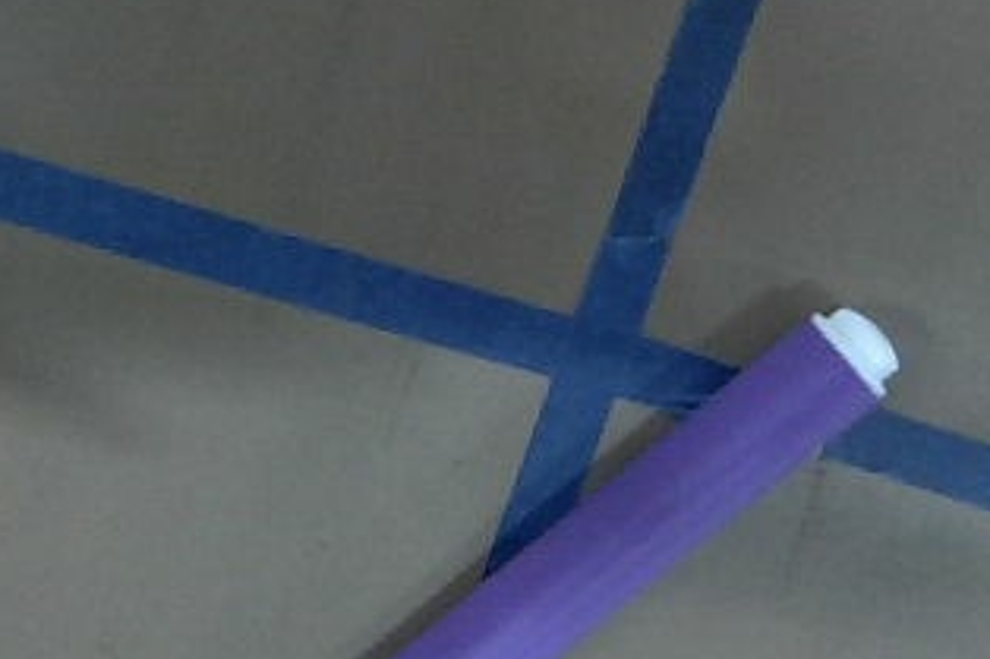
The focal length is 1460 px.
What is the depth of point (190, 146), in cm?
20.2
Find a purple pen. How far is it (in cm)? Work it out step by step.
Position in the image: (818, 379)
Opposite edges: (496, 575), (559, 654)
Span in pixels = √((559 − 496)² + (654 − 575)²) = 101 px
True span ≈ 1.5 cm
Depth = focal length × true span / span in pixels = 1460 × 1.5 / 101 = 21.7 cm
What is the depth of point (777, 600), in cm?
22.0
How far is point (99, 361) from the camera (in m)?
0.21
